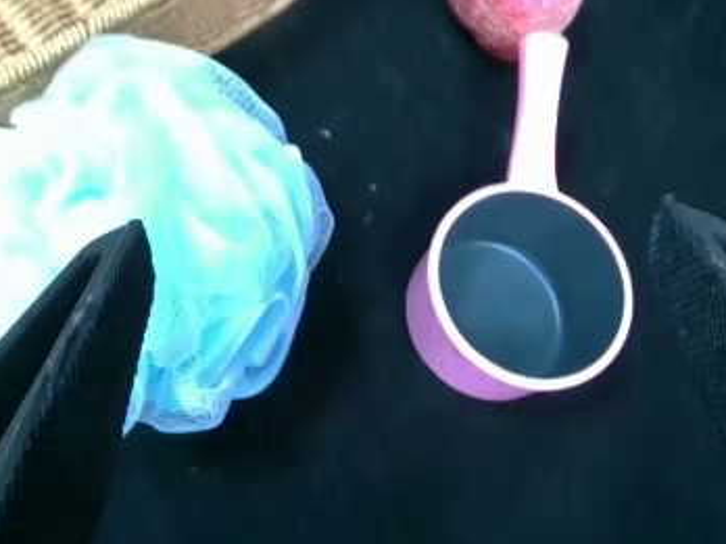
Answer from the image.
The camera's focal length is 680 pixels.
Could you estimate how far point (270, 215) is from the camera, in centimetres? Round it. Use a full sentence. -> From the lens, point (270, 215) is about 22 centimetres away.
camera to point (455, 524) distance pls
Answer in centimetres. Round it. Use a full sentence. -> Along the camera's viewing axis, point (455, 524) is 29 centimetres out.
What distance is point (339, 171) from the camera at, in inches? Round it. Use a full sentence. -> The estimated depth of point (339, 171) from the camera is 13 inches.
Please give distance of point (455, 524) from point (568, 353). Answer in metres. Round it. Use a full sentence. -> Point (455, 524) and point (568, 353) are 0.09 metres apart.
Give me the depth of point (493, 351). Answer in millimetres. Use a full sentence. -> The range from the camera to point (493, 351) is 319 millimetres.
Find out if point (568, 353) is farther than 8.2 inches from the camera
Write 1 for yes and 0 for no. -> 1
